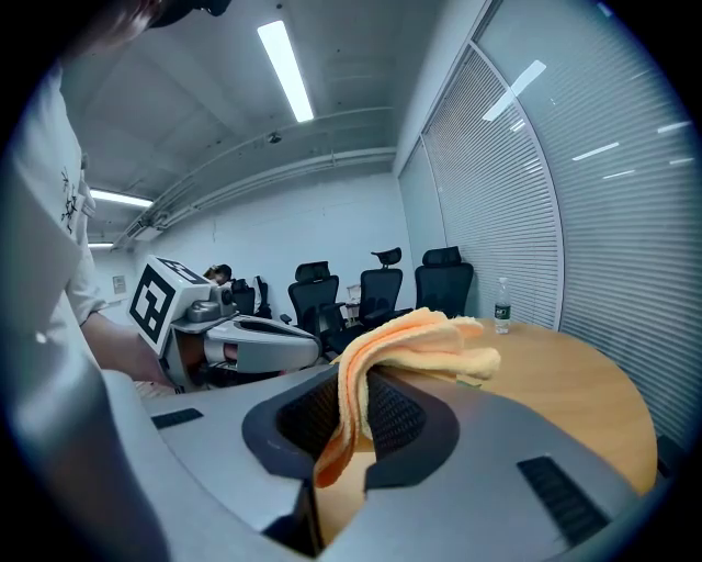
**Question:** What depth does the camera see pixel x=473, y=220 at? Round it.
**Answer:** ~43 inches

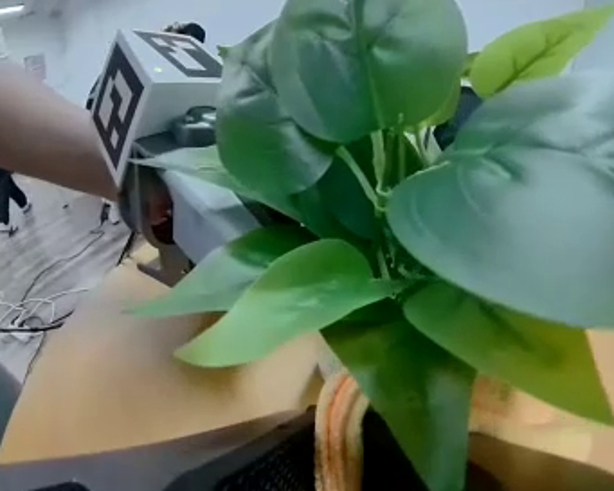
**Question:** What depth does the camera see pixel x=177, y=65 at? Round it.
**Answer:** ~5 inches

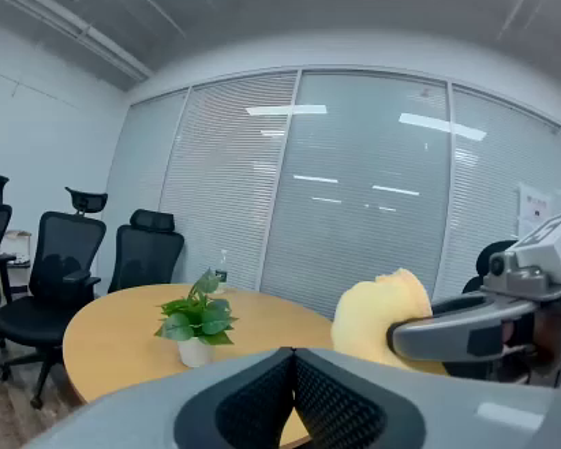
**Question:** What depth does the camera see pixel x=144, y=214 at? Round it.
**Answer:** ~61 inches

